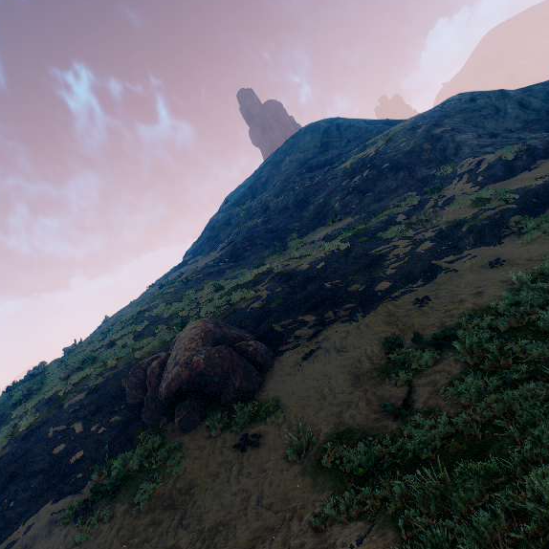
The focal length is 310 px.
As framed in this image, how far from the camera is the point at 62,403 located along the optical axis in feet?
42.3

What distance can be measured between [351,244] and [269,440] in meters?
11.1

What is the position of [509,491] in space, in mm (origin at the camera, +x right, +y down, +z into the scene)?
(1906, 1764, 2508)

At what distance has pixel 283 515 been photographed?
15.1ft

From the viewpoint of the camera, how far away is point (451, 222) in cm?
1418

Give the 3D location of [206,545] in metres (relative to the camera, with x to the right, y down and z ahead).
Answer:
(-1.12, 4.40, 4.86)

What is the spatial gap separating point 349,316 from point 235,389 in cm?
481

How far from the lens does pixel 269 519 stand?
467 cm

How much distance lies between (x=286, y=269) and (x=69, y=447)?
454 inches

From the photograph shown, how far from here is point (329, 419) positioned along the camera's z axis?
6.64m

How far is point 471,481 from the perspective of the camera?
2843mm

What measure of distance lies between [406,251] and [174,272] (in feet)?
92.6

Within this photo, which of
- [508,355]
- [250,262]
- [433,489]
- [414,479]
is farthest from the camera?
[250,262]

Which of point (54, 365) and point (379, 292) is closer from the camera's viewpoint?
point (379, 292)

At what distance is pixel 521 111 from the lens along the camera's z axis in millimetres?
25035

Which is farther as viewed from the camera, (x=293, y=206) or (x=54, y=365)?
(x=293, y=206)

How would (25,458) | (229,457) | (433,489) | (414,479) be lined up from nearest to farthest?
1. (433,489)
2. (414,479)
3. (229,457)
4. (25,458)

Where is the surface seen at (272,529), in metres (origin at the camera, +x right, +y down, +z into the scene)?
(-0.04, 3.79, 4.47)

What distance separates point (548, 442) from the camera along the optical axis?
2974mm

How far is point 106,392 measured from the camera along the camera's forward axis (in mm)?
12367

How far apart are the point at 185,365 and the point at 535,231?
12684 millimetres

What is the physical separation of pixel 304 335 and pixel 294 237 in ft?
49.2

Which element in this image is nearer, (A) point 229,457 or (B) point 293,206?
(A) point 229,457
